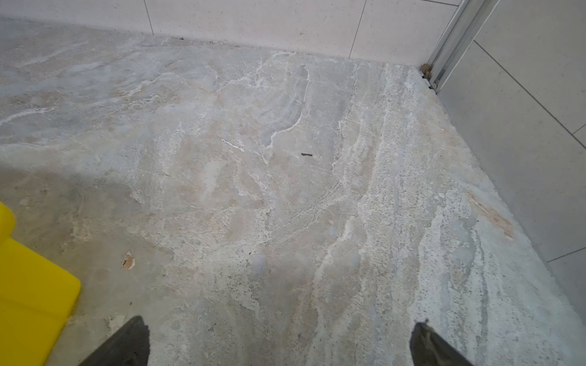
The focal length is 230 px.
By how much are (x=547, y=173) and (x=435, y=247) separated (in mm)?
184

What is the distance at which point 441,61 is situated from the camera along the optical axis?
0.396 metres

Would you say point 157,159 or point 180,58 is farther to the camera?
point 180,58

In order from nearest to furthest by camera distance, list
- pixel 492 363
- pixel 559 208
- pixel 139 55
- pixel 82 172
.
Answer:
pixel 492 363, pixel 82 172, pixel 559 208, pixel 139 55

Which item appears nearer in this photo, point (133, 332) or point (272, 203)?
point (133, 332)

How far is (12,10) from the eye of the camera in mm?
315

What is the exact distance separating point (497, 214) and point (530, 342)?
0.348ft

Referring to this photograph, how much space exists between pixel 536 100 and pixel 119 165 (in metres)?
0.443

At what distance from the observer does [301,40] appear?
37.5 cm

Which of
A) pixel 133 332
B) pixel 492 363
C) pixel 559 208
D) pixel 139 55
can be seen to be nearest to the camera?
pixel 133 332

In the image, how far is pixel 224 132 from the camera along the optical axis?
0.244m

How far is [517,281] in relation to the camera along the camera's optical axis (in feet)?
0.609

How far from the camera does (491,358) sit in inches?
5.86

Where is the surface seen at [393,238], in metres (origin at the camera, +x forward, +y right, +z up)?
(0.193, 0.084, -0.044)

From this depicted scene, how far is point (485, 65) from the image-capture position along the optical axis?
0.339m

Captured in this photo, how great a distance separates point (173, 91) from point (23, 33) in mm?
219

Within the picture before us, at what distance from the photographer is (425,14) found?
0.367 metres

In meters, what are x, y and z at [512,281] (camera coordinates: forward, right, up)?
(0.185, 0.176, -0.075)

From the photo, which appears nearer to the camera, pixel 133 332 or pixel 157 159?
pixel 133 332

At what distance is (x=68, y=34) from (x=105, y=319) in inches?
14.37

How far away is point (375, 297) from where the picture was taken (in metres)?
0.162

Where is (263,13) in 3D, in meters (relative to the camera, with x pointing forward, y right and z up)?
(0.350, -0.042, 0.225)

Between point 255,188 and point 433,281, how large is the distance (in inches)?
6.23
